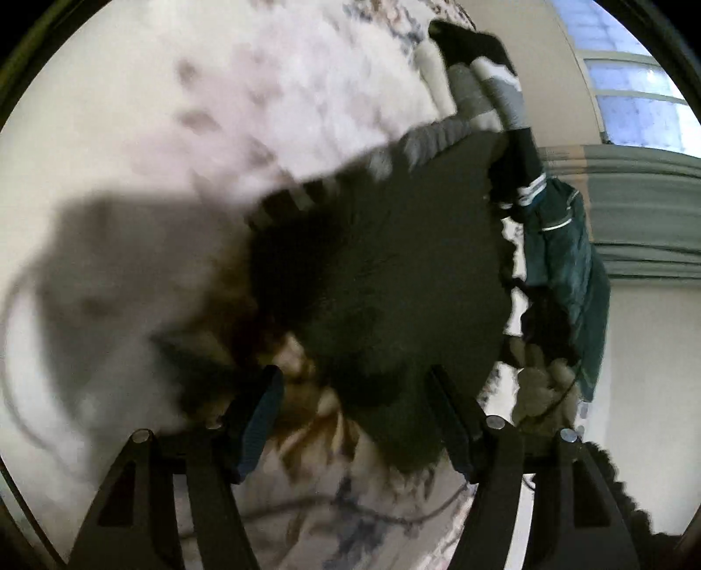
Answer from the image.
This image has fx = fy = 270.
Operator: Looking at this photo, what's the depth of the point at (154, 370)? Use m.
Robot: 0.075 meters
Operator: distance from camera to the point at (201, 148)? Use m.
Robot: 0.080 meters
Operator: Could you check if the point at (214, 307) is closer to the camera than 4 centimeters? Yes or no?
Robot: no
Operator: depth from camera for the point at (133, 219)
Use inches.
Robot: 2.6 inches
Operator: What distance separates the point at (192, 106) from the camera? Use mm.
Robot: 72 millimeters
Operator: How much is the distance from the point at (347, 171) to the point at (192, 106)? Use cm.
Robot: 8.9 centimeters
